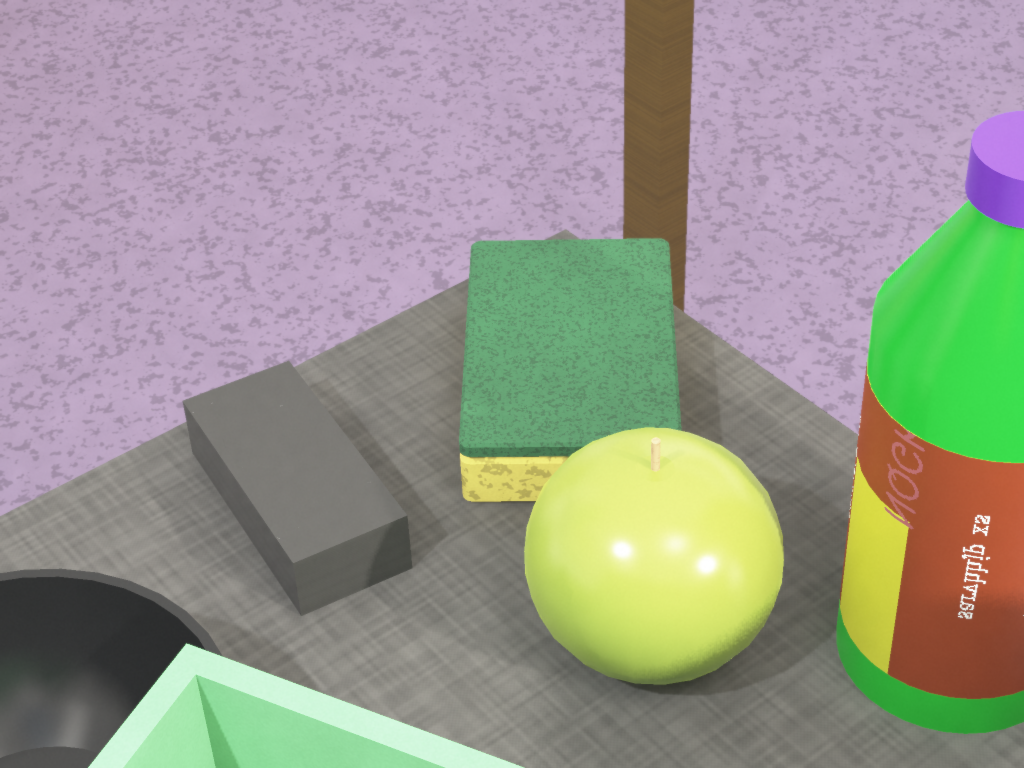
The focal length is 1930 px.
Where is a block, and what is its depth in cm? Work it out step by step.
Pixel: (298, 487)
Opposite edges: (240, 522), (354, 446)
Size in the image = sqrt((354 - 240)^2 + (522 - 446)^2) = 137 px
Real size: about 4.3 cm
Depth = focal length * real size / size in the image = 1930 * 4.3 / 137 = 60.6 cm
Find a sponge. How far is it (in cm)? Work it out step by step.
Pixel: (561, 356)
Opposite edges: (463, 371), (676, 367)
Size in the image = sqrt((676 - 463)^2 + (371 - 367)^2) = 213 px
Real size: about 6.8 cm
Depth = focal length * real size / size in the image = 1930 * 6.8 / 213 = 61.6 cm
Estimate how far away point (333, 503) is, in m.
0.581
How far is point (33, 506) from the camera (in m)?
0.618
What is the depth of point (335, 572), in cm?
57.5
